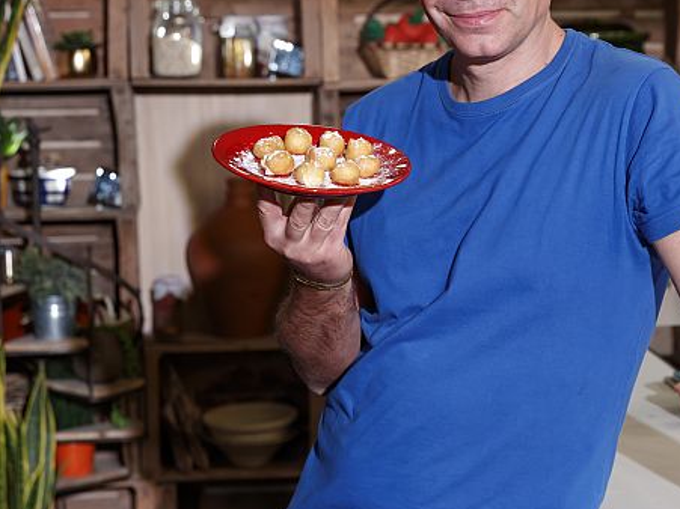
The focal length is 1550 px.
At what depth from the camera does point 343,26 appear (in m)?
5.21

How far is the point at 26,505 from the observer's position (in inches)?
161

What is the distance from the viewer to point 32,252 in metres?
4.75

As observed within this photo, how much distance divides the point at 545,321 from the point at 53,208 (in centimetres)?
347

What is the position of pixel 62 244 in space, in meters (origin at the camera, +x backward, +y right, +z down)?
(-5.17, -0.91, -0.03)

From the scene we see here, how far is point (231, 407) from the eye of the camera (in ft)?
16.6

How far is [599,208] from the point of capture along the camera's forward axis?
1.71 metres

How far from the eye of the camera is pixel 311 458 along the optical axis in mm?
1957

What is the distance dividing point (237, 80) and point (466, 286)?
3315mm

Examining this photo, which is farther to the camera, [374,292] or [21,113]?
[21,113]

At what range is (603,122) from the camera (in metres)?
1.71

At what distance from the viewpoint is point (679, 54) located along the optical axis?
5.04 meters

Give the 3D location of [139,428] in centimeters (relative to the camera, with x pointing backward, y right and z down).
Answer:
(-484, -61, 53)

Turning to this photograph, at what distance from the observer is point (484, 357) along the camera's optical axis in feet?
5.69

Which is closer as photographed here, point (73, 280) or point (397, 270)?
point (397, 270)

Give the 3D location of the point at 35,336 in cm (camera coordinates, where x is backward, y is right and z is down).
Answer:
(-472, -91, 24)

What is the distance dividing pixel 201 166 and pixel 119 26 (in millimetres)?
574

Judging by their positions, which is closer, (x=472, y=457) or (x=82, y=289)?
(x=472, y=457)

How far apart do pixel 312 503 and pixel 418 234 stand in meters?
0.35

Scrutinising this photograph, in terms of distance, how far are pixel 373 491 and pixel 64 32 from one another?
364 centimetres

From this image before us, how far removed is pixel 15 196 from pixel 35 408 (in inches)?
44.8
